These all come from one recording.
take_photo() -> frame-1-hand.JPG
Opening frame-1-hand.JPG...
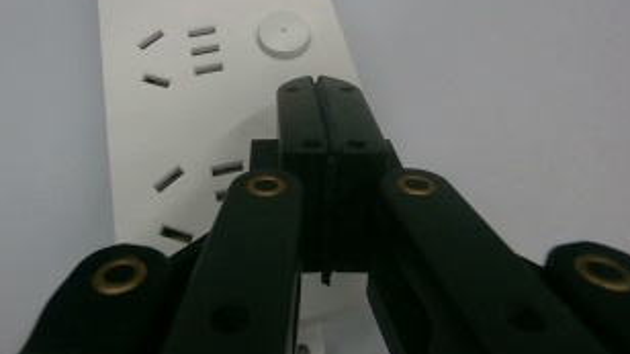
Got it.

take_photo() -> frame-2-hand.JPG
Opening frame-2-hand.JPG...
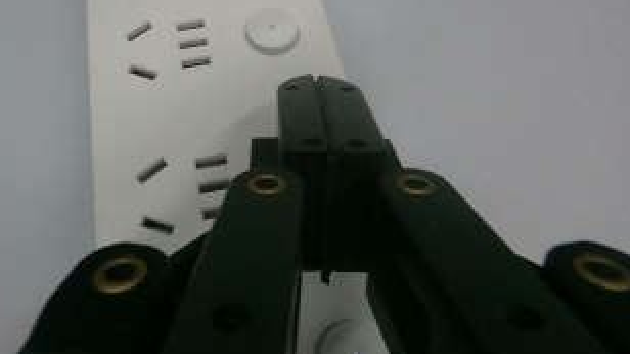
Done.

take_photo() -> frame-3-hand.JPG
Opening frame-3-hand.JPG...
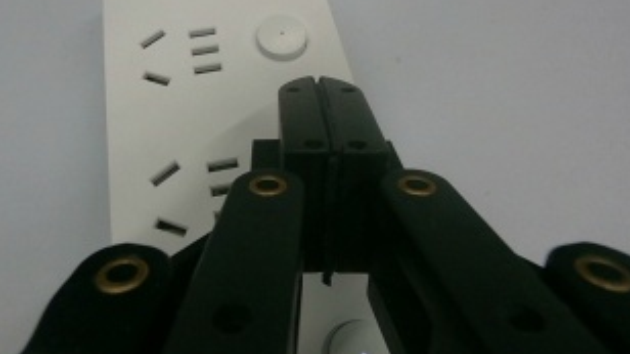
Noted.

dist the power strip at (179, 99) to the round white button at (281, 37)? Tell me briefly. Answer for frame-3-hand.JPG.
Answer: About 3.4 centimetres apart.
